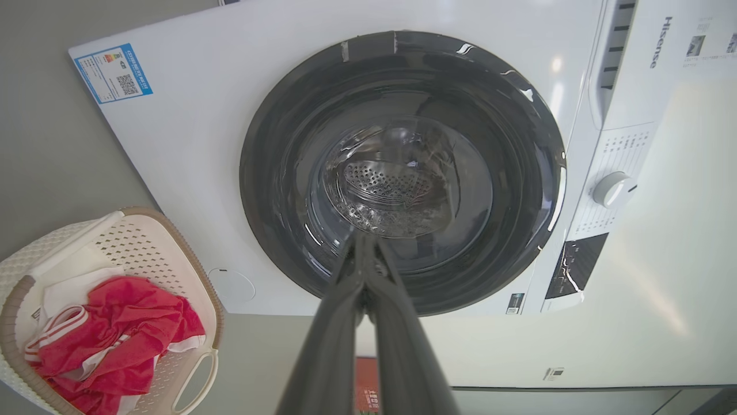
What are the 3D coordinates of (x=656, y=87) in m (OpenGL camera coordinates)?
(0.354, 0.134, -0.325)

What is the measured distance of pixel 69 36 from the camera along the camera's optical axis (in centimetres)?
40.4

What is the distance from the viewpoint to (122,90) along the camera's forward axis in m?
0.412

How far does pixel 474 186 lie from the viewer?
1.450 ft

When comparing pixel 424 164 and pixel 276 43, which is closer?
pixel 276 43

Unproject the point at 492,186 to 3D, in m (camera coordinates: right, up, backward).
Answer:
(0.188, 0.017, -0.421)

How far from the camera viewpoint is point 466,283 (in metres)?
0.497

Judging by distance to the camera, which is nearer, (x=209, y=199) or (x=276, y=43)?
(x=276, y=43)

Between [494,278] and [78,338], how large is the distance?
0.627 m

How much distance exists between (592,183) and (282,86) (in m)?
0.455

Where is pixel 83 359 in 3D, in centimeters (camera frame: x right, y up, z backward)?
(-37.3, -21.4, -35.1)

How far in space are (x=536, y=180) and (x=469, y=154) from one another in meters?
0.094

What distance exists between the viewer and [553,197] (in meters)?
0.386

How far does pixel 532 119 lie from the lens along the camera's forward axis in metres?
0.345

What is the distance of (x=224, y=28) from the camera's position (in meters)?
0.350

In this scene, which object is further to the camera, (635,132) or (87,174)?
(87,174)

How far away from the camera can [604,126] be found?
14.06 inches

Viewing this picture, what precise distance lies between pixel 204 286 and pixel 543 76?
0.596 metres

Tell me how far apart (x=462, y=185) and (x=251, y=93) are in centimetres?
34.4

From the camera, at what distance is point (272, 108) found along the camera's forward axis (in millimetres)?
374

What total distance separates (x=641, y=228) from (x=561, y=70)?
1.300 feet
